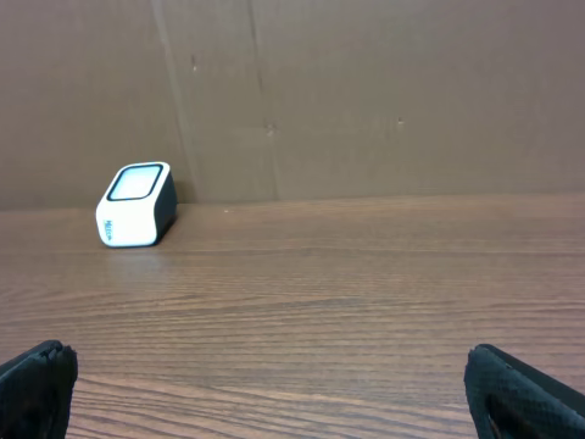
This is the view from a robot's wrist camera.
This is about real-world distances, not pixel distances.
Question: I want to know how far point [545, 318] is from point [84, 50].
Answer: About 708 millimeters

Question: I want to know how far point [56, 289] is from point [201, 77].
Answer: About 360 millimeters

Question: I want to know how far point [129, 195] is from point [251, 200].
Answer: About 199 millimeters

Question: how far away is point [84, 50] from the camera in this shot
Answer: About 613 millimeters

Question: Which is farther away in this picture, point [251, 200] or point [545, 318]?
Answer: Point [251, 200]

